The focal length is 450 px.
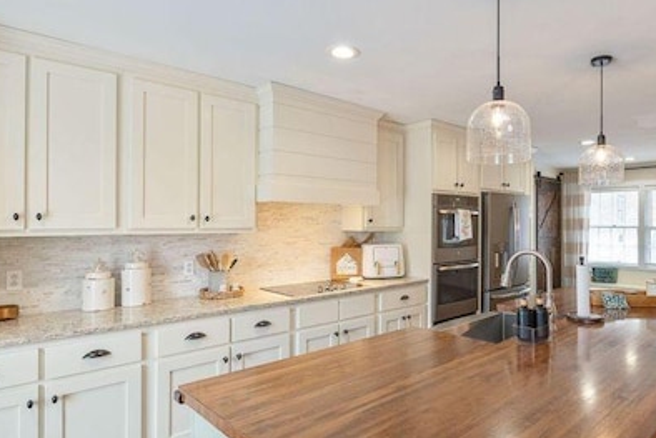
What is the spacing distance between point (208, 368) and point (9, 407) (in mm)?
862

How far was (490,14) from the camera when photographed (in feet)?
6.27

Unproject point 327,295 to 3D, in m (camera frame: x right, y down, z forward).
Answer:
(0.02, 0.54, 3.21)

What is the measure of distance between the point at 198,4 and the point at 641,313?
2.76 meters

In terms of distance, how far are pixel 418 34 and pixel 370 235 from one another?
2.34 metres

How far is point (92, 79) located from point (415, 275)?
8.80 feet

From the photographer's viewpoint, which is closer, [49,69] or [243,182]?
[49,69]

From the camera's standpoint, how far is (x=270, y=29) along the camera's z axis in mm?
2269

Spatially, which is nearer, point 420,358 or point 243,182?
point 420,358

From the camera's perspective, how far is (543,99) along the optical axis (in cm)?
309

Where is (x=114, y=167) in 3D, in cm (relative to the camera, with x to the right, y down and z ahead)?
(-115, -29, 276)

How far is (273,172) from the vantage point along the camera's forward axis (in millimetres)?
3159

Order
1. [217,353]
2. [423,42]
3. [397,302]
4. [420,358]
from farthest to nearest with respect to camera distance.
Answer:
[397,302]
[217,353]
[423,42]
[420,358]

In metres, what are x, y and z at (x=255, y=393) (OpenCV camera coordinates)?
(-0.20, 0.53, 1.41)

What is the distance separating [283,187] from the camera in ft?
10.4

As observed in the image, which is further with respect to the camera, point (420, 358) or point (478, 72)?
point (478, 72)

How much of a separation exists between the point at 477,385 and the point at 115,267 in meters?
2.43

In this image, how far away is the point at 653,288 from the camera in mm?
2475

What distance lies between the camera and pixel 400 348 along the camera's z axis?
1806mm

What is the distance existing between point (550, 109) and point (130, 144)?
9.65 feet

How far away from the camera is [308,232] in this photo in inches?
153

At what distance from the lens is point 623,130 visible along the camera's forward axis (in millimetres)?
3974

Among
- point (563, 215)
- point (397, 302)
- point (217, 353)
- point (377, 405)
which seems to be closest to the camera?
point (377, 405)
